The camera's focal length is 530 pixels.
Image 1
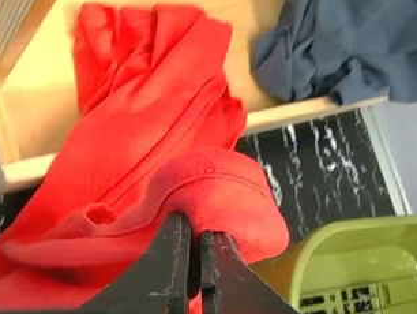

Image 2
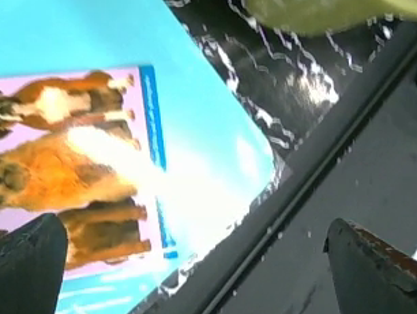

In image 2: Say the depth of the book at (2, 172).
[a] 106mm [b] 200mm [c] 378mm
[c] 378mm
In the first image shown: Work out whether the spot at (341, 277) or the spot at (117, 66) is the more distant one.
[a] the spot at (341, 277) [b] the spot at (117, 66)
[a] the spot at (341, 277)
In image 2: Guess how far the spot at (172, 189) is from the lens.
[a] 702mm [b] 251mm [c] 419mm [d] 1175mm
[c] 419mm
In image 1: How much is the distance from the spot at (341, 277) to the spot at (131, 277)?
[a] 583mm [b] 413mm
[a] 583mm
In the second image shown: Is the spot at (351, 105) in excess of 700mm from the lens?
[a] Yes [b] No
[b] No
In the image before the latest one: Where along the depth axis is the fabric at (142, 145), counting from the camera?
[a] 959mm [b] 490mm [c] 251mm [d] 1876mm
[b] 490mm
